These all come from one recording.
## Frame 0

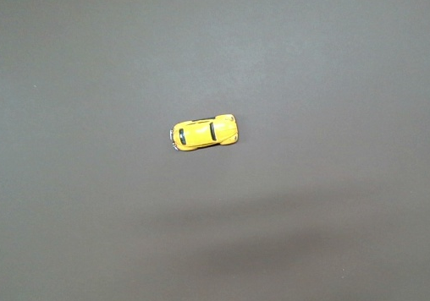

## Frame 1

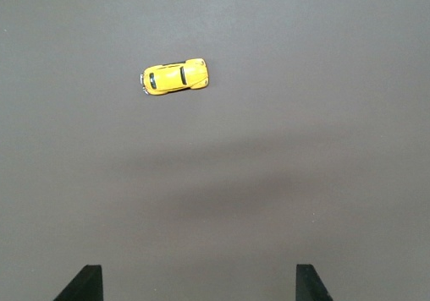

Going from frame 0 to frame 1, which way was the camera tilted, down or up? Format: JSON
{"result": "down"}
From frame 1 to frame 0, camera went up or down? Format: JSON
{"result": "up"}
